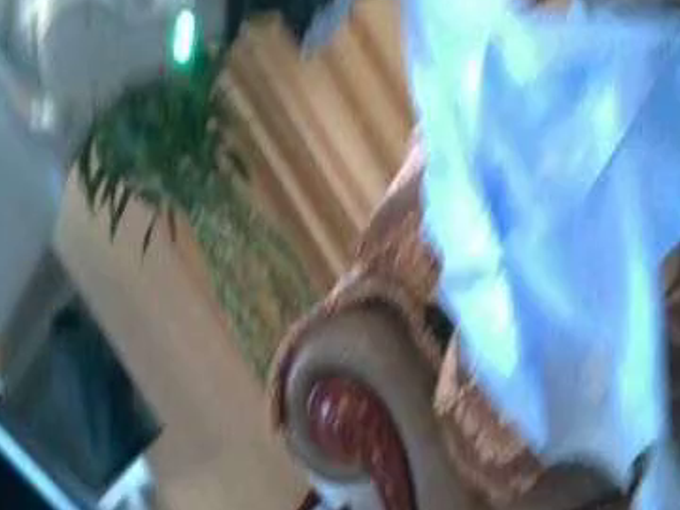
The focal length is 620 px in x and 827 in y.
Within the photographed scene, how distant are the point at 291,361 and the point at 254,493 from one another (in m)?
1.782

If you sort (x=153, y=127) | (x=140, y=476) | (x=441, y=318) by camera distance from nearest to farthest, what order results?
(x=441, y=318), (x=153, y=127), (x=140, y=476)

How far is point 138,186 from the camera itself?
85.42 inches

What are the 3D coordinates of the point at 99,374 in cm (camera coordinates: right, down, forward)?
(-95.1, 35.3, 232.8)

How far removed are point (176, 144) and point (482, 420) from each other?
1463 mm

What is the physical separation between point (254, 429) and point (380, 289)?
1.932 meters

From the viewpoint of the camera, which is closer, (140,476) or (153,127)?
(153,127)

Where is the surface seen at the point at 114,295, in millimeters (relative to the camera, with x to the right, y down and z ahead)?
(-980, 131, 2591)

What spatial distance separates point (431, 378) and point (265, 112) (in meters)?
1.875

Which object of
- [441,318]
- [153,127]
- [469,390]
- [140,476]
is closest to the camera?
[469,390]

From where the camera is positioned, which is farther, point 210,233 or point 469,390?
point 210,233

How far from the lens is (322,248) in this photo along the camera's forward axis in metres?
2.842

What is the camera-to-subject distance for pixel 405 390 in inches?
42.43

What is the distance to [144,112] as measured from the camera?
2.052m

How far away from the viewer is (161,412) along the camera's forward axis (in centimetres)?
257.8

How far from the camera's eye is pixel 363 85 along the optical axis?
2606mm

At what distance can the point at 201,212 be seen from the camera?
207.9cm

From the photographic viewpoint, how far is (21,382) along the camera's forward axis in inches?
84.47

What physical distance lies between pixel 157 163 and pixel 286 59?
786 millimetres

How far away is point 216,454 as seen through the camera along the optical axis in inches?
106.42

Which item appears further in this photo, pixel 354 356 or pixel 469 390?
pixel 354 356

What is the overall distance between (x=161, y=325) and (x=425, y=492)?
189.1cm

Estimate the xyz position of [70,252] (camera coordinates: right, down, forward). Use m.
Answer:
(-1.129, -0.010, 2.498)
